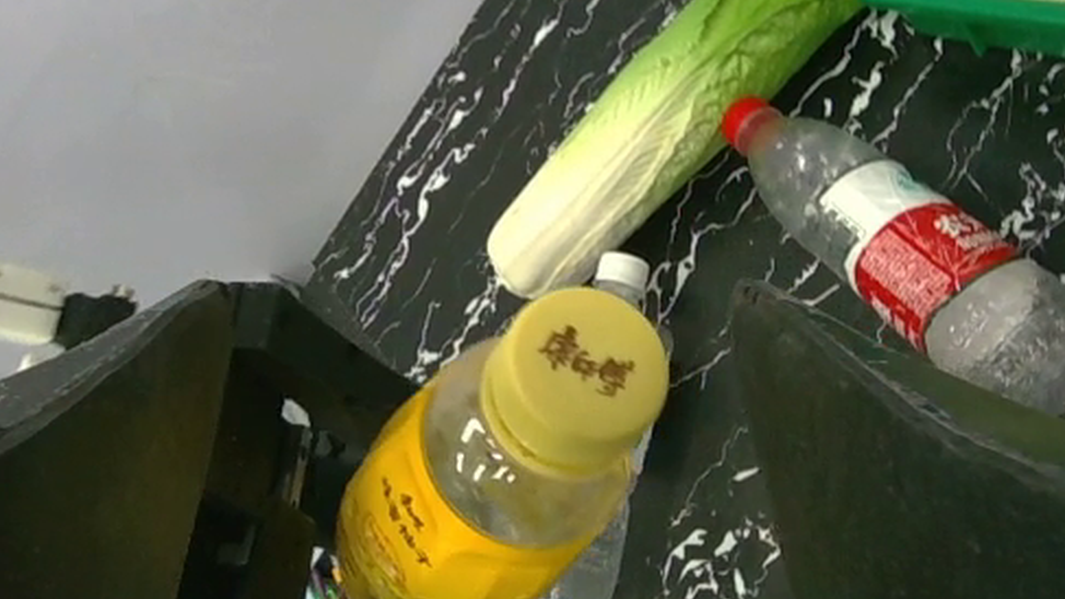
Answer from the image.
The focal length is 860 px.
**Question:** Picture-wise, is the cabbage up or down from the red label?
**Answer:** up

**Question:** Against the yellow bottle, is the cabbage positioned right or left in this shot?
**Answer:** right

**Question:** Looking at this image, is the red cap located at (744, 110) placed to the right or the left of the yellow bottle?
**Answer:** right

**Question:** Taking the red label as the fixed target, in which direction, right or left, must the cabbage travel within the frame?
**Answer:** right

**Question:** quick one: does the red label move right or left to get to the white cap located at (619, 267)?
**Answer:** left

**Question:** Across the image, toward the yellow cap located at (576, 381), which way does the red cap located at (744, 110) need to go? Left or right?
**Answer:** left

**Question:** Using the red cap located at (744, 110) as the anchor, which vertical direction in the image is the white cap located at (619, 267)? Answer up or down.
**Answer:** down

